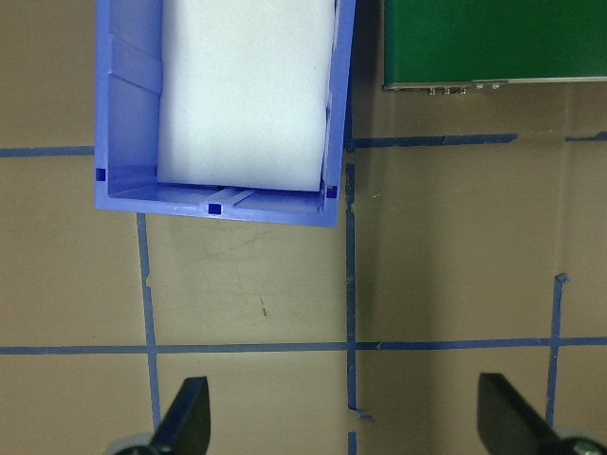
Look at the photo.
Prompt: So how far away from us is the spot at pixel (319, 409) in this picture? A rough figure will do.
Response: Roughly 21 inches

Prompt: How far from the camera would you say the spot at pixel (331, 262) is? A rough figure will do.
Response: Roughly 20 inches

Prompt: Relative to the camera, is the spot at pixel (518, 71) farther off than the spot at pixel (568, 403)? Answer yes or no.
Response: No

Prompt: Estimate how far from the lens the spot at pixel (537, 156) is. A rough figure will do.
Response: Roughly 19 inches

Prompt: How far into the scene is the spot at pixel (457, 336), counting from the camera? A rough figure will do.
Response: Roughly 20 inches

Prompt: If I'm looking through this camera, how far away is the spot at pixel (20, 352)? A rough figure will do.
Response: Roughly 21 inches

